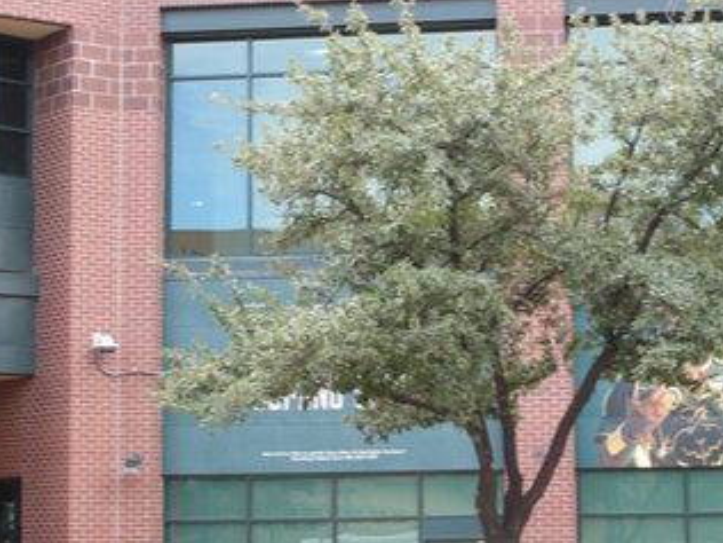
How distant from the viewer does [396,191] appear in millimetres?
16223

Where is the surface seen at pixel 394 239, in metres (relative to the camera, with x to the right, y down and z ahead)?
(0.28, -0.27, 16.10)

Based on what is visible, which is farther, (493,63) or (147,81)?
(147,81)

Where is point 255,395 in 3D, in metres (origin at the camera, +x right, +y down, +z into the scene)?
(-0.89, 1.03, 16.07)

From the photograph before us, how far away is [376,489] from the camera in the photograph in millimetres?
24930

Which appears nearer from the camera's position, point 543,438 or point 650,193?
point 650,193

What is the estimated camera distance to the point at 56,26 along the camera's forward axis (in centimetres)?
2520

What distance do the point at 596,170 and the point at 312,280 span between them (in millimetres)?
2865

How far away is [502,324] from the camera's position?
16.1 meters

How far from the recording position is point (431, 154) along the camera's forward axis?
609 inches

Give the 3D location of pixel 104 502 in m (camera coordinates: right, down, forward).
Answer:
(-3.29, 2.95, 24.70)

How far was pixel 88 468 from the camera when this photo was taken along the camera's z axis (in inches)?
971

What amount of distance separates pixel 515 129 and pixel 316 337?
2389 millimetres

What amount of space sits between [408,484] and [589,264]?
9.59 meters

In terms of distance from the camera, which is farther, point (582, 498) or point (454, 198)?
point (582, 498)

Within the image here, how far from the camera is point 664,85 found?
1591cm

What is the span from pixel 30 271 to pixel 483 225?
1082cm

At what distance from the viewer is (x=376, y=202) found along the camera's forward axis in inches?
653

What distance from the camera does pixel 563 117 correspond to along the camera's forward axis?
53.2ft

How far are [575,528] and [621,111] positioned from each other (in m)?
9.33

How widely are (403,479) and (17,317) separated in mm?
5496
